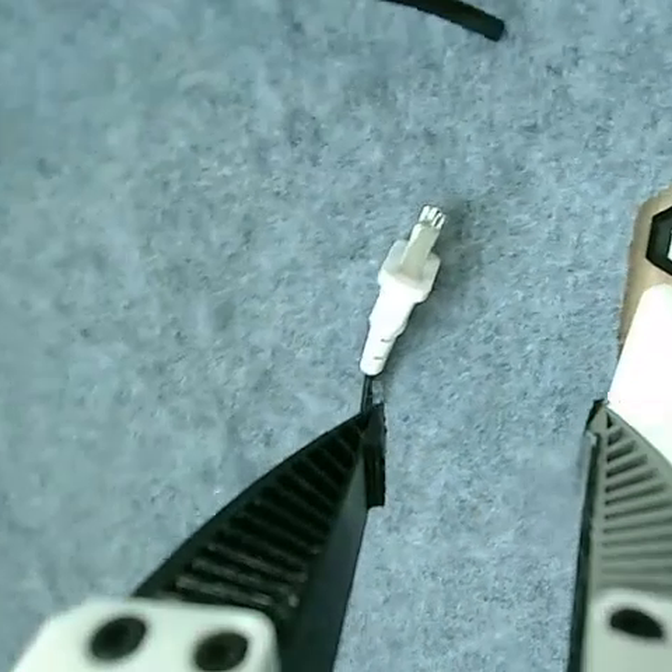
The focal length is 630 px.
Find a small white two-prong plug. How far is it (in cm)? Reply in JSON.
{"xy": [402, 287], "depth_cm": 16.8}
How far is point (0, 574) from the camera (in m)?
0.230
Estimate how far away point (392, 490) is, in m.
0.222
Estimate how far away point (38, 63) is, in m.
0.161
